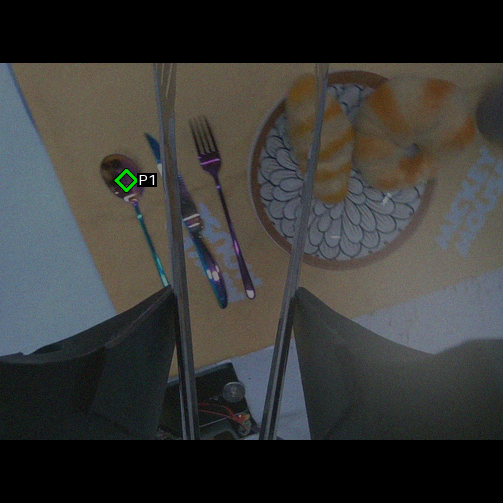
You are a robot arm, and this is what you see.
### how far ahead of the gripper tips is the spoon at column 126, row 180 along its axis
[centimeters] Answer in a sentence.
Along where the gripper points, the separation between its tips and the spoon at column 126, row 180 is 18.1 cm.

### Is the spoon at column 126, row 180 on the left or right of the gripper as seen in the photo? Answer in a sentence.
Relative to the gripper, the spoon at column 126, row 180 is on the left.

